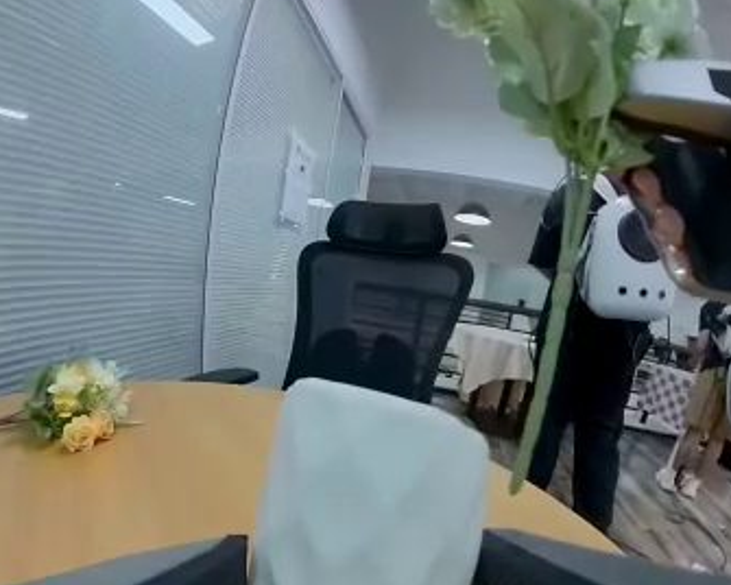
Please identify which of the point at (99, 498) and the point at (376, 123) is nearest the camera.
point at (99, 498)
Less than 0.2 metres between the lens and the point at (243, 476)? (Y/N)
N
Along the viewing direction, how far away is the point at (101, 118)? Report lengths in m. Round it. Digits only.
0.68
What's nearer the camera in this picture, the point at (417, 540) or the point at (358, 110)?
point at (417, 540)
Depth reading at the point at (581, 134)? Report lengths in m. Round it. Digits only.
0.11
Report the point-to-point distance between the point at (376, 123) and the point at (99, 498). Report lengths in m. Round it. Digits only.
3.45
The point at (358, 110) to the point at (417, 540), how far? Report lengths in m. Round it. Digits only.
2.99
